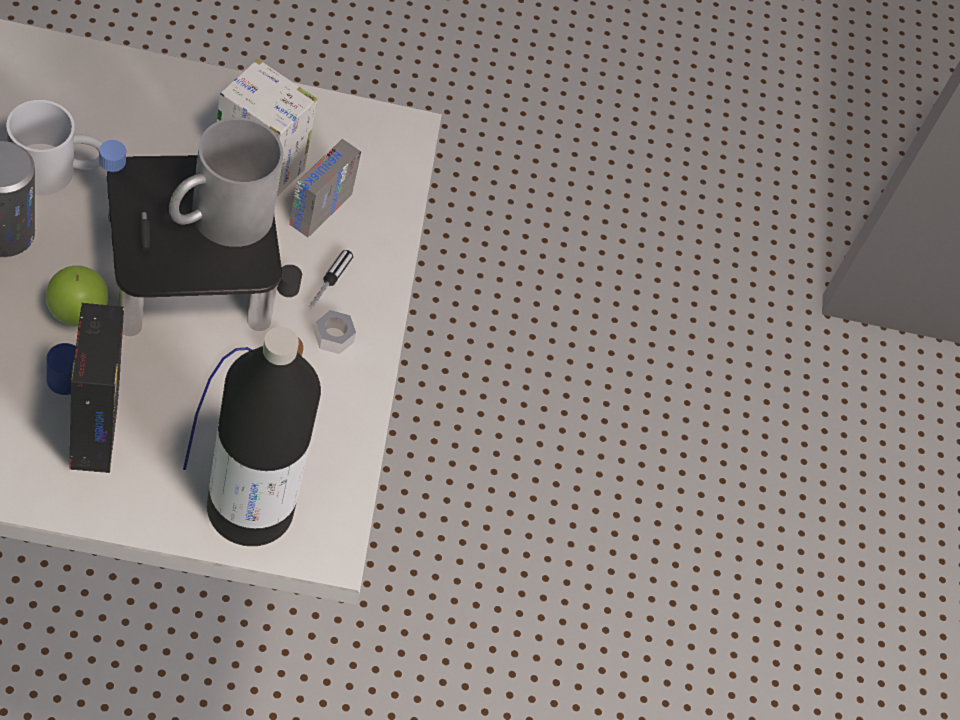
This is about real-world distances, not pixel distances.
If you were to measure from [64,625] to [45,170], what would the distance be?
997 millimetres

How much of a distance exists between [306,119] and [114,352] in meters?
0.405

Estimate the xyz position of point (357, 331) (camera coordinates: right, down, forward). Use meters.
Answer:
(-0.132, -0.031, 2.120)

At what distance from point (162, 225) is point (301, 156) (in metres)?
0.213

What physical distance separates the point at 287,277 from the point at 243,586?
98.4cm

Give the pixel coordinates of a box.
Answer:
(324,188)

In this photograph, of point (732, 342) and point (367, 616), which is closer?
point (367, 616)

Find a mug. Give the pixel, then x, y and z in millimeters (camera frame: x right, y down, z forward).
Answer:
(49, 143), at (-474, -239, 2169)

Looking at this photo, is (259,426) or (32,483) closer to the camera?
(259,426)

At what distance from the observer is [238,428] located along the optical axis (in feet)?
5.854

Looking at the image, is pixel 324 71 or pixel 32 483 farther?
pixel 324 71

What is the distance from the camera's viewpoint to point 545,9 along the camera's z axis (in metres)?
3.732

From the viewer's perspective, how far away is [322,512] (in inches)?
78.53

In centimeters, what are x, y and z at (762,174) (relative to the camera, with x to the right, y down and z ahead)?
(51.8, -34.0, 361.1)

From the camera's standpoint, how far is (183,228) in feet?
6.708

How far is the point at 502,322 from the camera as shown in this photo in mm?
3327

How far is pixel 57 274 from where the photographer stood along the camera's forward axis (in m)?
2.029

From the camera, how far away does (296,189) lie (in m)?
2.123

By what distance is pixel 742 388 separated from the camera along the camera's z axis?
3.345 meters
